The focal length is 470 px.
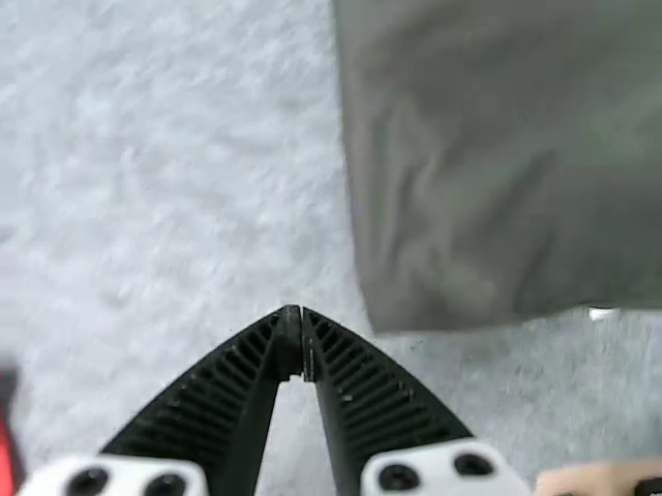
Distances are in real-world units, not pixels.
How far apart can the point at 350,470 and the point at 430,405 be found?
2.1cm

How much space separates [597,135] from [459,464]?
0.673 feet

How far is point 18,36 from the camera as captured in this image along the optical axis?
8.27 inches

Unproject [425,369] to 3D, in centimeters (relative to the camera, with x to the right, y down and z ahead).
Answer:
(5.9, 7.0, 25.9)

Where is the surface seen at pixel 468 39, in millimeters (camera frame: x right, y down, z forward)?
(67, -91, 213)

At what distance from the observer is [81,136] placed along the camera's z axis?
0.730 ft

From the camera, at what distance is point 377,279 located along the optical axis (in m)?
0.243

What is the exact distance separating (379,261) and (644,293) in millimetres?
141

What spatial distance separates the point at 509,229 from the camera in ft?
0.769

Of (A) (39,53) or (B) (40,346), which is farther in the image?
(B) (40,346)

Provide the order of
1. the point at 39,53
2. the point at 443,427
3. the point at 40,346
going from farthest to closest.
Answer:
the point at 40,346 → the point at 39,53 → the point at 443,427

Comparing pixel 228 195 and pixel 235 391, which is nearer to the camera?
pixel 235 391

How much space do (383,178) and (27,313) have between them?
195mm

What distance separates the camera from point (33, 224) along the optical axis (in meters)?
0.233

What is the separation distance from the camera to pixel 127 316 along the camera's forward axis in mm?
247

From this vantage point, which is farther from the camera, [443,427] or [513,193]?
[513,193]

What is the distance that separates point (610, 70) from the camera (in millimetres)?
218

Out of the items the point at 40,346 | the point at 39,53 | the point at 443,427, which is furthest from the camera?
the point at 40,346

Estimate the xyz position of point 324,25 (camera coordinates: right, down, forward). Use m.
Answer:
(0.002, -0.097, 0.211)

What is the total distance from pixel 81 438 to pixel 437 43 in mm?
278

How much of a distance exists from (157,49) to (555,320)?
0.240 metres

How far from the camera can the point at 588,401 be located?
0.870 feet

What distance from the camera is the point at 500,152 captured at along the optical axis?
0.226 metres
